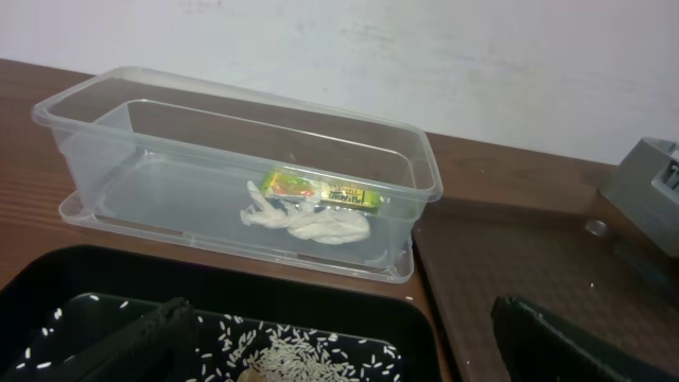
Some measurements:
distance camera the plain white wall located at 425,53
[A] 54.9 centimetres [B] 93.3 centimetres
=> A
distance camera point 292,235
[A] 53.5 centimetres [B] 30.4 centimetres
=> B
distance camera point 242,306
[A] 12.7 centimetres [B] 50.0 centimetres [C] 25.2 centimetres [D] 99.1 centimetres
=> C
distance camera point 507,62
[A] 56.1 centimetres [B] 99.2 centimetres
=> A
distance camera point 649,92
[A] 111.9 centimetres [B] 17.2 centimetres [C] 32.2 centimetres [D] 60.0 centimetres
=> D
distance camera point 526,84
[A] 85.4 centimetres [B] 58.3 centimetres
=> B
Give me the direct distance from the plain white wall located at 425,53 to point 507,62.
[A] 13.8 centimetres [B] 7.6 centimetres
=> A
